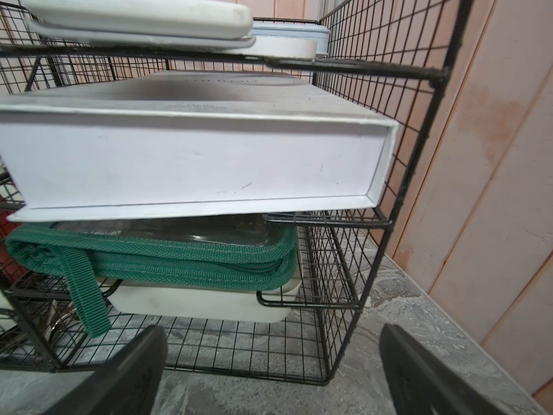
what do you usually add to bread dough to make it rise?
yeast
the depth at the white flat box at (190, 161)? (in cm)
10.4 cm
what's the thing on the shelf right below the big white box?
it's a green fabric case with a zip and a strap hanging down.
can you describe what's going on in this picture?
a black wire rack with several tiers stands on a grey marbled surface, next to a pinkish panelled wall. its shelves hold flat things like a big white box and a green zip-up case, and the dark tips of a gripper poke in at the bottom.
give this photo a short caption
wire shelves stacked with flat cases and boxes
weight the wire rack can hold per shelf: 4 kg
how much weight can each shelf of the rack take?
4 kg
